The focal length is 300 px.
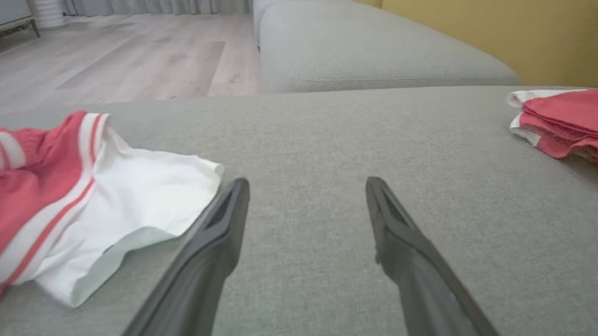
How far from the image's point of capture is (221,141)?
27.2 centimetres

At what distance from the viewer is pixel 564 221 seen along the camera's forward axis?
192 millimetres

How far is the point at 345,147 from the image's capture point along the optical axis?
0.853 ft

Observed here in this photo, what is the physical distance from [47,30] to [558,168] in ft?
11.50

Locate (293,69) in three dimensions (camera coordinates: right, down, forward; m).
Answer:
(-0.011, -0.203, 0.606)

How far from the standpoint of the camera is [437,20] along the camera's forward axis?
100.6 cm

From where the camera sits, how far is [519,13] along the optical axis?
67.4cm

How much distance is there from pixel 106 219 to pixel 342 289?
0.14 meters

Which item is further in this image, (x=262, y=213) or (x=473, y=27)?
(x=473, y=27)

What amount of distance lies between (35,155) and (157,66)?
1.70 metres

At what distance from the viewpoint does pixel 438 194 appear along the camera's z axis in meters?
0.21

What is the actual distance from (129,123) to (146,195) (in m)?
0.14

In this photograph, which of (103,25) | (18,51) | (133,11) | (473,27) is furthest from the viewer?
(133,11)

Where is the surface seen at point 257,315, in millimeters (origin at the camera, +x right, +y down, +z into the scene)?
(-20, 72, 147)

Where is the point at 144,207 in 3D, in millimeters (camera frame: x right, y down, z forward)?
(-99, 25, 193)

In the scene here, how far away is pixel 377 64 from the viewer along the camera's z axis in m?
0.60

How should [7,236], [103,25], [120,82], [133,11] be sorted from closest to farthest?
[7,236] < [120,82] < [103,25] < [133,11]

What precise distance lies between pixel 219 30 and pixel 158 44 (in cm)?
62.1

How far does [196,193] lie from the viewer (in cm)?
20.8

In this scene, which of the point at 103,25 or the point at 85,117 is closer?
the point at 85,117

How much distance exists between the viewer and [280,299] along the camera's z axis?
15.3cm

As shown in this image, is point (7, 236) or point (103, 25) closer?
point (7, 236)

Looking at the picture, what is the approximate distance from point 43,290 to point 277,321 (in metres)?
0.12
